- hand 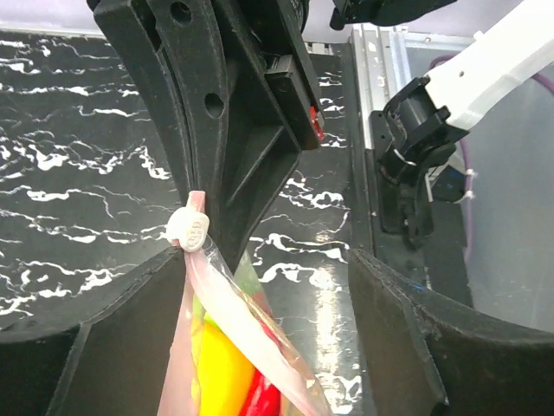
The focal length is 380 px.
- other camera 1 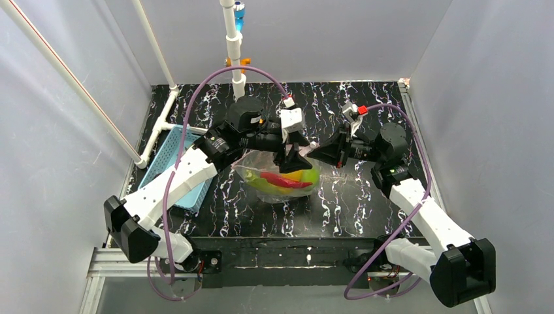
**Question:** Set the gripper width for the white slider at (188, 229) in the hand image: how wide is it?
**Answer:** about 15 millimetres

